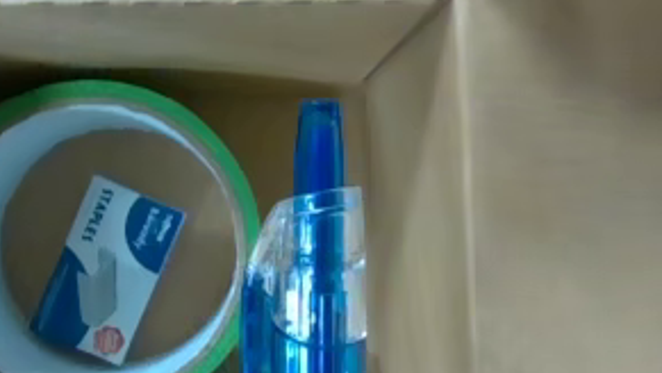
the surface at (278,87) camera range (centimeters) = 24
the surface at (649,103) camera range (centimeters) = 16
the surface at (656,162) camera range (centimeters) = 16
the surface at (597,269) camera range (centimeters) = 16
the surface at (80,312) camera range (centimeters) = 22
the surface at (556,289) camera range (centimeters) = 16
